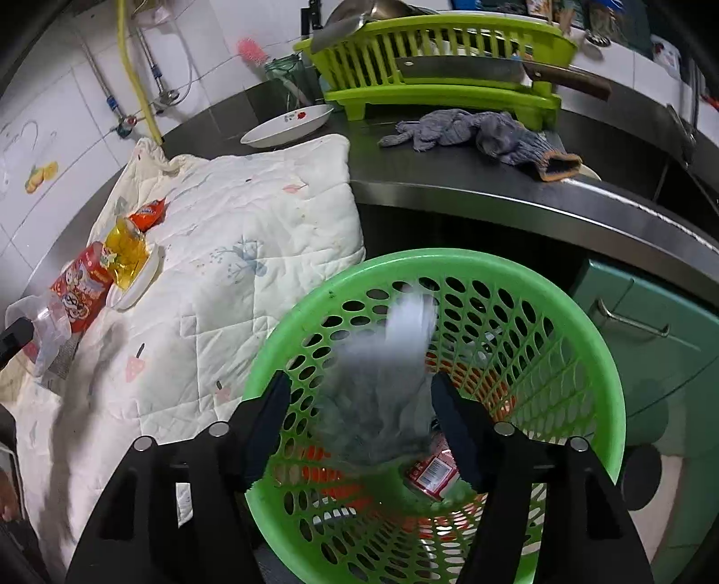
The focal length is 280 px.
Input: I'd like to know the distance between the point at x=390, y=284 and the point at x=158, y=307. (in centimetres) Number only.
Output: 21.5
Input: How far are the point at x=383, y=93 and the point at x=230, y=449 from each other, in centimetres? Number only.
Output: 46.5
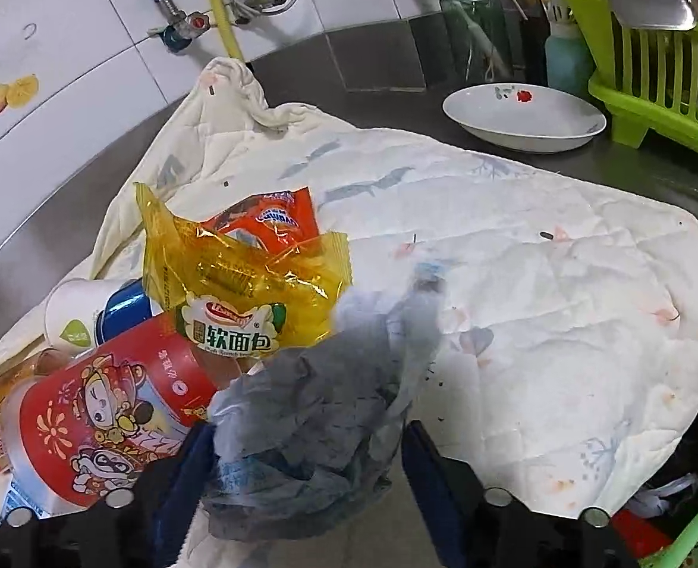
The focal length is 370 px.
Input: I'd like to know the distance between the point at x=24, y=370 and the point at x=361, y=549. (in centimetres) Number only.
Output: 24.1
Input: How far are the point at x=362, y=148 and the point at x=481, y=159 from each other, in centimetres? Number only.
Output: 12.8
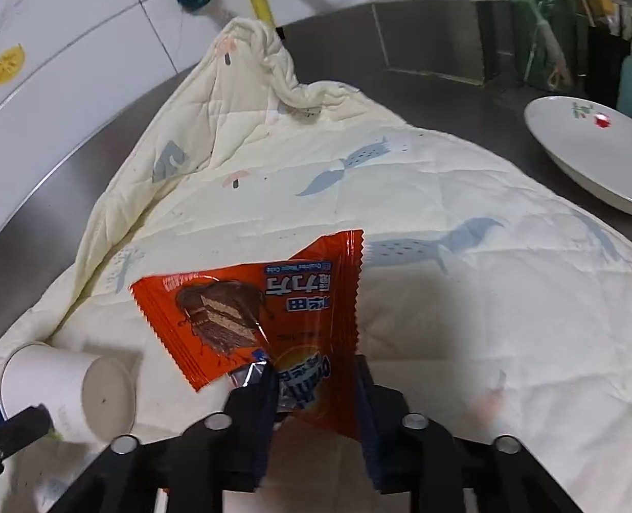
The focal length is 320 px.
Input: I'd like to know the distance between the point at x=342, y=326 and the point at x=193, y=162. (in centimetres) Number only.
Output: 26.4
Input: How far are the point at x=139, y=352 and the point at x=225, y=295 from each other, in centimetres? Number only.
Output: 11.9
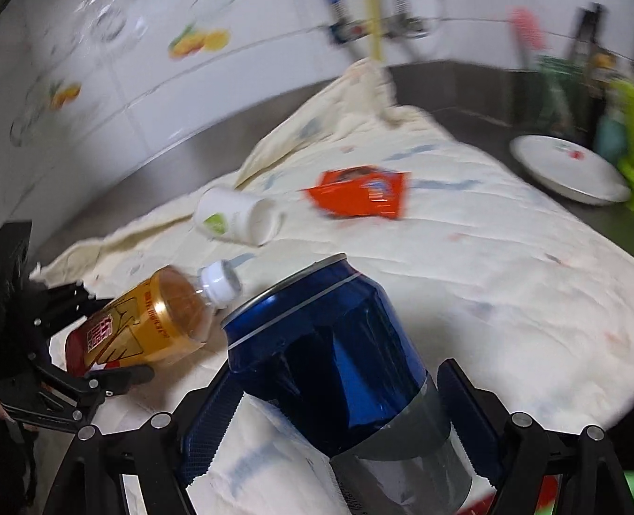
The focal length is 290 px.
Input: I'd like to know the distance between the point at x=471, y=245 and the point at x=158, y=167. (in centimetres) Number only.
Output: 47.4
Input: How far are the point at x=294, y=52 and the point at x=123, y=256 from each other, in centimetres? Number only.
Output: 45.7
